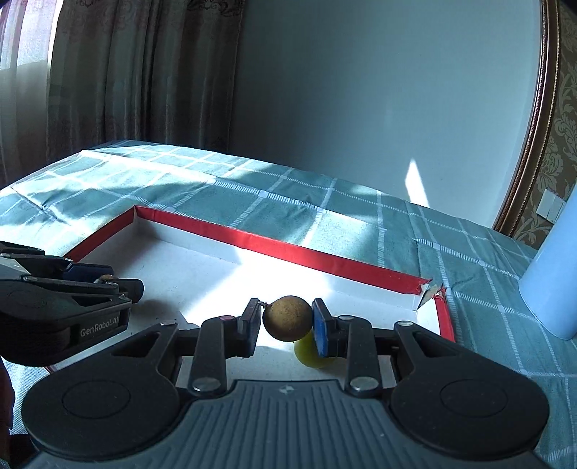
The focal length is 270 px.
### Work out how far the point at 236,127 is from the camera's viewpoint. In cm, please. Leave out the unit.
122.9

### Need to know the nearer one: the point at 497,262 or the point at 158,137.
point at 497,262

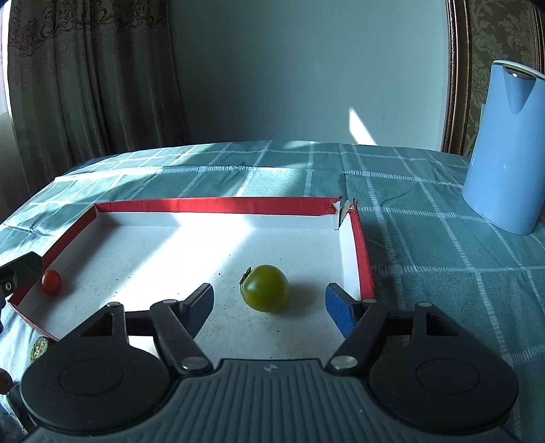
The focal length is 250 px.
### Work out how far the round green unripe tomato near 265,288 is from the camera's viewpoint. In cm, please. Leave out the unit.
17.5

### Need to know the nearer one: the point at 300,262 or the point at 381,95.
point at 300,262

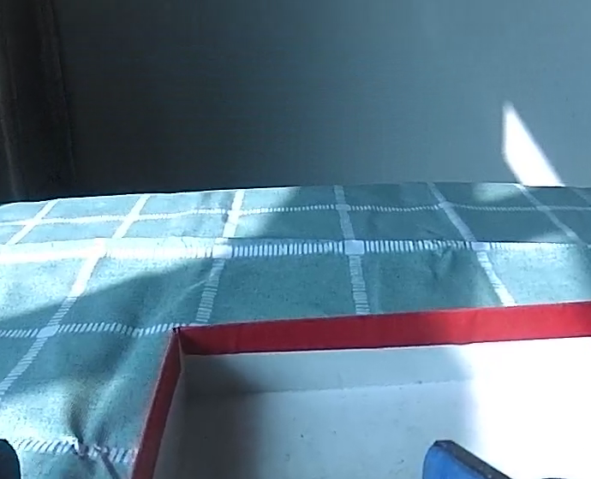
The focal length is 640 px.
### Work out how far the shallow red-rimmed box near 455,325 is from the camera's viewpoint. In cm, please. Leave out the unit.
29.0

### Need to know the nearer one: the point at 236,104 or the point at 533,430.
point at 533,430

